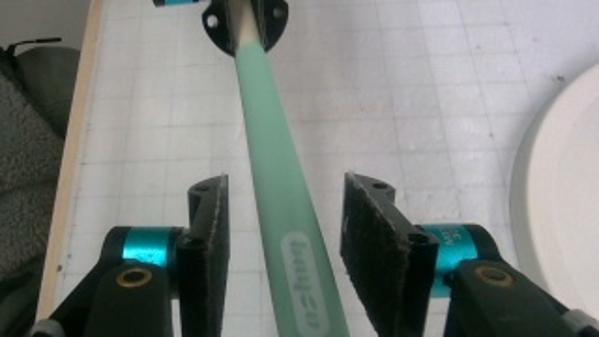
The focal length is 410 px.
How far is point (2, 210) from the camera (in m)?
0.231
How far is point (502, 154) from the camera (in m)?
0.200
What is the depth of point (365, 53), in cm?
22.8
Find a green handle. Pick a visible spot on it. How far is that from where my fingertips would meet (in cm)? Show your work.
Where the fingertips would meet: pixel (278, 217), depth: about 11.2 cm
Green handle: pixel (307, 302), depth: about 8.9 cm
Forward = object depth - fingertip depth = 8.9 - 11.2 = -2.3 cm
Right of the fingertips: about 0.5 cm
Down from the fingertips: about 1.7 cm
Distance = sqrt(forward^2 + right^2 + down^2) = sqrt((-2.3)^2 + 0.5^2 + 1.7^2) = 2.9 cm
